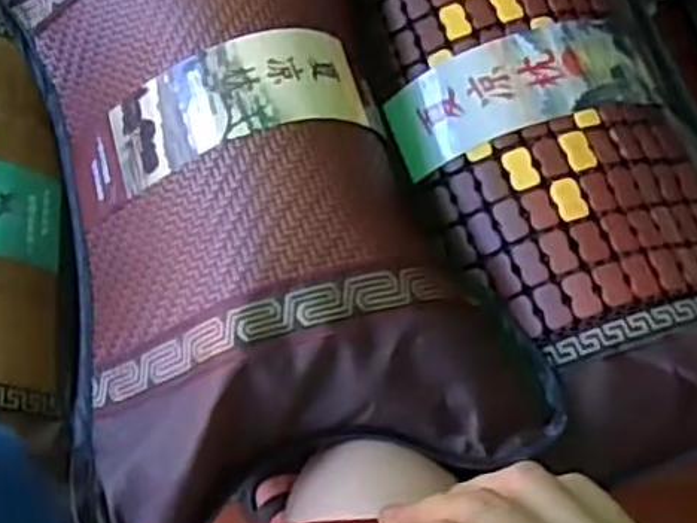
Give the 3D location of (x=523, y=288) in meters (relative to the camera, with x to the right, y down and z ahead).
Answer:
(0.107, 0.016, 0.574)

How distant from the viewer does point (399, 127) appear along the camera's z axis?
0.64 m

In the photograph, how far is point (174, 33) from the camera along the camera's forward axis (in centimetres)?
58.1

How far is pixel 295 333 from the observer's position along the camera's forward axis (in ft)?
1.65

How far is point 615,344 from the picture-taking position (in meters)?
0.56

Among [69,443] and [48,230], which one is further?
[48,230]

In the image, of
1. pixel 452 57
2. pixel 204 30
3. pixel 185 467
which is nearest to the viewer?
pixel 185 467

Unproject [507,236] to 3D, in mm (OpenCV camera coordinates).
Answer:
(99, -17, 583)

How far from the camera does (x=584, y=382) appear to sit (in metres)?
0.56

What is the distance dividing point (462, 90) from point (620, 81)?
111mm

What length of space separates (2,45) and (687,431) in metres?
0.53

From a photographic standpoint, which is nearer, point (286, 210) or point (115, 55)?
point (286, 210)

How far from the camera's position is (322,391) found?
0.52 metres

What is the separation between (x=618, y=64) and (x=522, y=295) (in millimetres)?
189

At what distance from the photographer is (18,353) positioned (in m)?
0.54

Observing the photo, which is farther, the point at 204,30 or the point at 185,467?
the point at 204,30

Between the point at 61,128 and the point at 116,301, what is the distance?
5.85 inches

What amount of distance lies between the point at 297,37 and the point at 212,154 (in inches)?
3.80

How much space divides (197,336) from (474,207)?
204 millimetres

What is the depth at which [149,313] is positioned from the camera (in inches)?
21.23

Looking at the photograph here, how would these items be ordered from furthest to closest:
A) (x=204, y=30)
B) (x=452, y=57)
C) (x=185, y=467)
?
1. (x=452, y=57)
2. (x=204, y=30)
3. (x=185, y=467)

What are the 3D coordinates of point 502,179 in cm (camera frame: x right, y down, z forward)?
(9.9, -5.4, 59.1)

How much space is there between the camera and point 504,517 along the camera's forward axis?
0.29m
